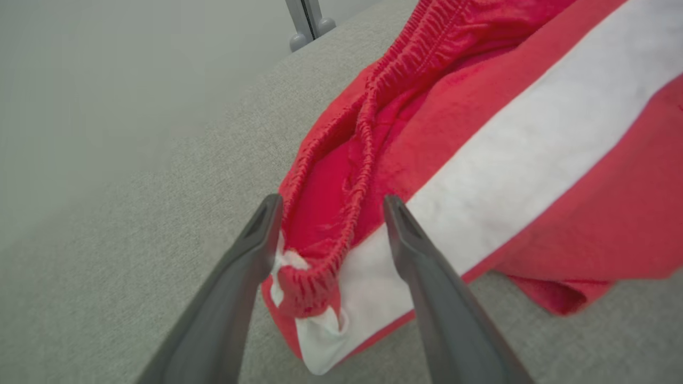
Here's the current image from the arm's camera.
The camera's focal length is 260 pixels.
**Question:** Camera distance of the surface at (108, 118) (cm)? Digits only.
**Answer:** 45.5

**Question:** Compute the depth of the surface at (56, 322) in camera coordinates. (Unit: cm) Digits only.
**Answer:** 16.5

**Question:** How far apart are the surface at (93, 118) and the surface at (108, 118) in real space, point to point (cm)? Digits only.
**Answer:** 2.1

